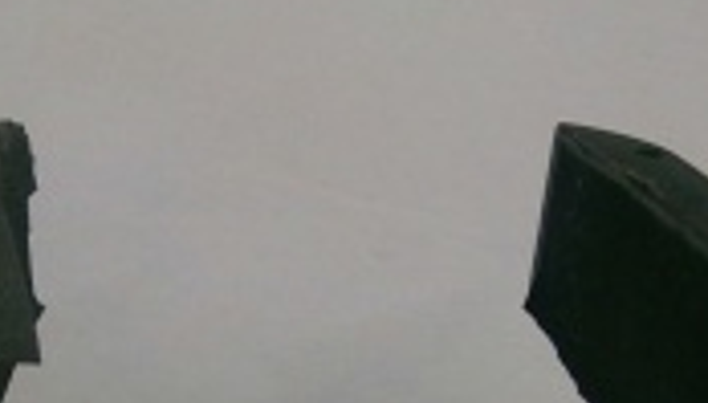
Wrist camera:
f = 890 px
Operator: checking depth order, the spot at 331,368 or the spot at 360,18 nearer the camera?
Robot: The spot at 331,368
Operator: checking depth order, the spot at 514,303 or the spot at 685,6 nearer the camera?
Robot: The spot at 514,303
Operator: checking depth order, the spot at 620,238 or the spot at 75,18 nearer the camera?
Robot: The spot at 620,238
